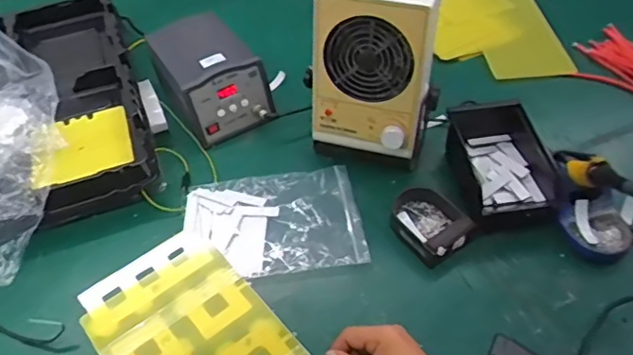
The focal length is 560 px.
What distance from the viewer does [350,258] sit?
2.257 ft

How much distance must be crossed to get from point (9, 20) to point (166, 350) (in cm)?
73.9

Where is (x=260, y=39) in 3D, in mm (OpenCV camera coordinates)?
(-115, -284, 1142)

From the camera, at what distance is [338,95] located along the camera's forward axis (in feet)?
2.349

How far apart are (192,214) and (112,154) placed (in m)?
0.137

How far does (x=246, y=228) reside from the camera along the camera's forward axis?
0.727 meters

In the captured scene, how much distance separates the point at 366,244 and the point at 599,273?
0.912 ft

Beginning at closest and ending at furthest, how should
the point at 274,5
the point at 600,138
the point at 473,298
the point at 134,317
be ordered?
the point at 134,317, the point at 473,298, the point at 600,138, the point at 274,5

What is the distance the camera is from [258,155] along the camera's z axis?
2.701 ft

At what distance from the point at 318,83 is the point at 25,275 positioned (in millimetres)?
439

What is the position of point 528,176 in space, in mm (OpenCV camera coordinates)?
(278, -2, 729)

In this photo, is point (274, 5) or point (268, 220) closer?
point (268, 220)

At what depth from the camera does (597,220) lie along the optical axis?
70.8 centimetres

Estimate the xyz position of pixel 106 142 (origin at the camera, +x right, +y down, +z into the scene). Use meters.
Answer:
(-0.291, -0.049, 0.772)

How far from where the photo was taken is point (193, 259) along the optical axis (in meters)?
0.535

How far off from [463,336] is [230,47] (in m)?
0.520

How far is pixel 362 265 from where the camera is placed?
26.63 inches

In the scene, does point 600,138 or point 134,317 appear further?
point 600,138

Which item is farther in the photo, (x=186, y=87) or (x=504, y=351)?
(x=186, y=87)

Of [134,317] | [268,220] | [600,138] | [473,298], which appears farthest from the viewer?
[600,138]

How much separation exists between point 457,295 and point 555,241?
0.144 m

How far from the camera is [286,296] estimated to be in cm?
65.2

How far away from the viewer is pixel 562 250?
0.683 m
